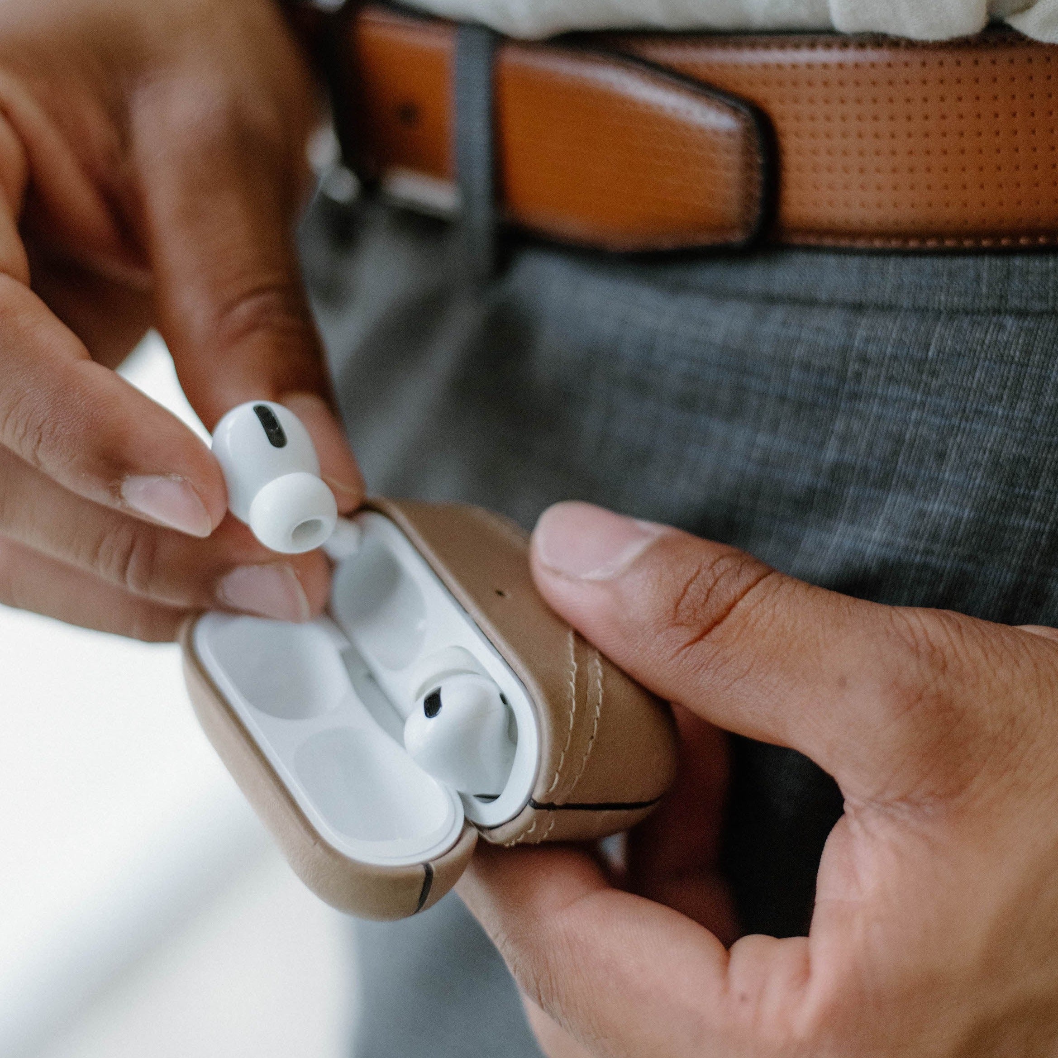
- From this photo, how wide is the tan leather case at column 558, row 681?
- 2.2 inches.
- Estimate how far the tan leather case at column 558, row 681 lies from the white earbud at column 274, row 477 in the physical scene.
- 2.1 inches.
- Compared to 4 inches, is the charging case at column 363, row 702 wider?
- No.
